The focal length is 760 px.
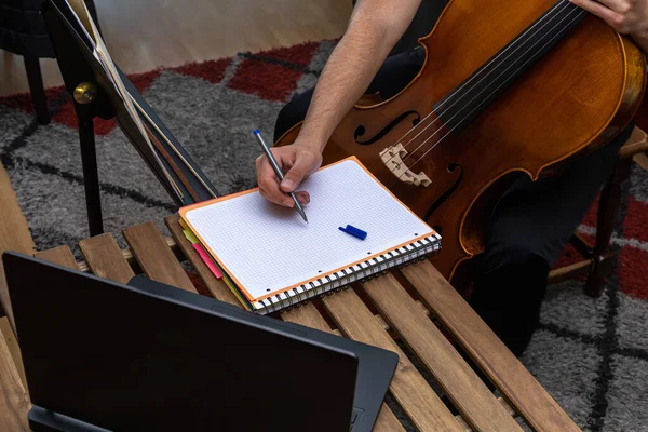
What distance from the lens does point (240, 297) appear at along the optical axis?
1.00 metres

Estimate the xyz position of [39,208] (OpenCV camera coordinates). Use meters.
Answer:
(-0.76, -0.02, 2.02)

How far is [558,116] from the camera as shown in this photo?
1290 millimetres

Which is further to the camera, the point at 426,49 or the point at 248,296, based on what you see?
the point at 426,49

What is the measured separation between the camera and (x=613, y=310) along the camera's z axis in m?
1.90

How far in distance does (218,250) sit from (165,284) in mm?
93

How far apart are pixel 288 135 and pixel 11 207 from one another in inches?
36.5

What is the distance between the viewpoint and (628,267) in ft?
6.62

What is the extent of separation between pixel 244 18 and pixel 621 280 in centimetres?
173

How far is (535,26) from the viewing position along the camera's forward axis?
1.33m

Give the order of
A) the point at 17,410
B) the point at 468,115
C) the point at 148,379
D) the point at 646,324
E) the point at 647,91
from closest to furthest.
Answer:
the point at 148,379 → the point at 17,410 → the point at 468,115 → the point at 646,324 → the point at 647,91

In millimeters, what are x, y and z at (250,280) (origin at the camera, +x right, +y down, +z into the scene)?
(-97, 85, 999)

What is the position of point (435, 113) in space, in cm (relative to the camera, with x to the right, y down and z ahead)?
(21, -19, 142)

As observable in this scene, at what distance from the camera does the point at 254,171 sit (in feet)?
7.21

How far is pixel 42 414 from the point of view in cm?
82

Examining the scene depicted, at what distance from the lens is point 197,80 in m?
2.55

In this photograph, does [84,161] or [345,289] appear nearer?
[345,289]

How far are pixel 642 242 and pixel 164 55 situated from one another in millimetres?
1686

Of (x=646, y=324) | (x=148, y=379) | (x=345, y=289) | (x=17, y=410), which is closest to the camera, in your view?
(x=148, y=379)

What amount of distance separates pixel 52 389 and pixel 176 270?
31 centimetres

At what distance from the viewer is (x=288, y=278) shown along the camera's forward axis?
1.00 m

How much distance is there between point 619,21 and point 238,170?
1.24m

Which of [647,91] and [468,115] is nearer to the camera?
[468,115]
